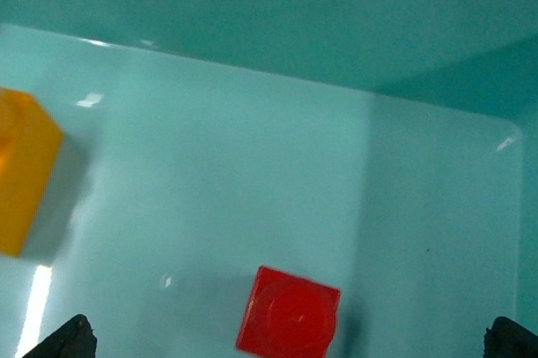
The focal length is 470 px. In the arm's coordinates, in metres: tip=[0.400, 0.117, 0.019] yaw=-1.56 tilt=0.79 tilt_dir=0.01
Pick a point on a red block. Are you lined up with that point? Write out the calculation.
Red block: at (289, 321)
Where the gripper would land if lowered vertically: (271, 324)
Offset right in the picture ≈ 0.005 m
Offset up in the picture ≈ 0.001 m
Picture right, in the arm's axes = (cos(yaw), sin(yaw)) = (cos(-1.56), sin(-1.56)) = (0.011, -1.000)
Picture up, in the arm's axes = (-sin(yaw), cos(yaw)) = (1.000, 0.011)
Move = offset right · picture right + offset up · picture up = 0.005 · (0.011, -1.000) + 0.001 · (1.000, 0.011) = (0.001, -0.005) m
New position = tip + move = (0.400, 0.117) + (0.001, -0.005) = (0.401, 0.112) m
Distance to move = √(0.001² + (-0.005)²) = 0.005 m
Lined up (within 0.02 m)? 0.005 < 0.02, so yes
